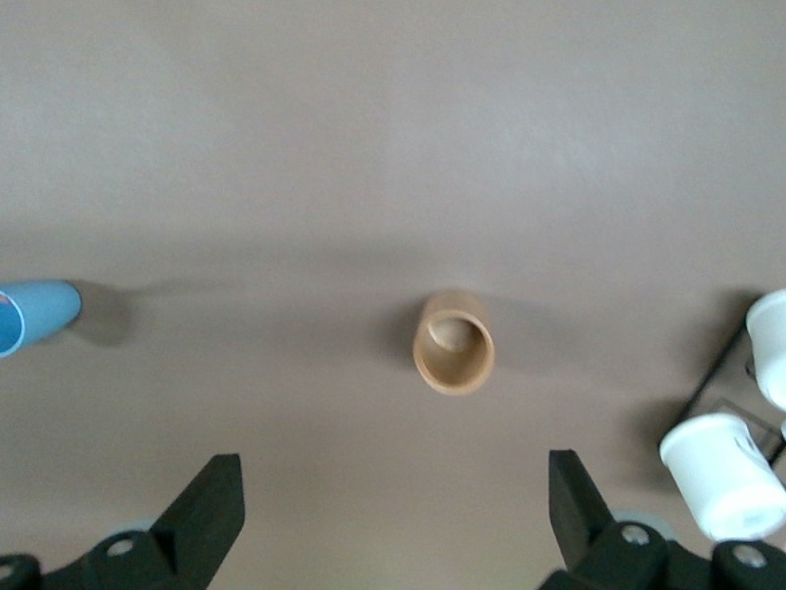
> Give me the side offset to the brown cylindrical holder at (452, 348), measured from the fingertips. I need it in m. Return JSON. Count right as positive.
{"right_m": 0.037}
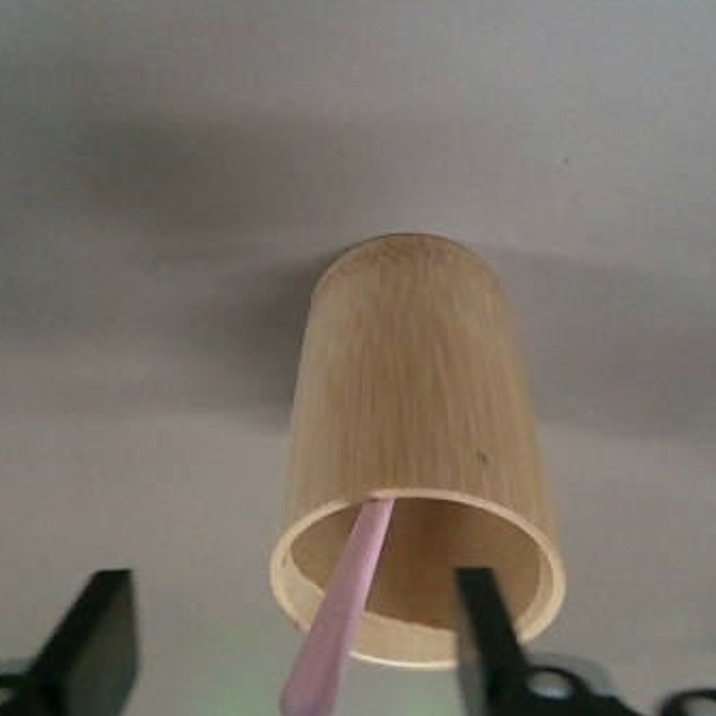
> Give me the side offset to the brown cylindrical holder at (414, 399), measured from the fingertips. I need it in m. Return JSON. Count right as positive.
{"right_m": 0.029}
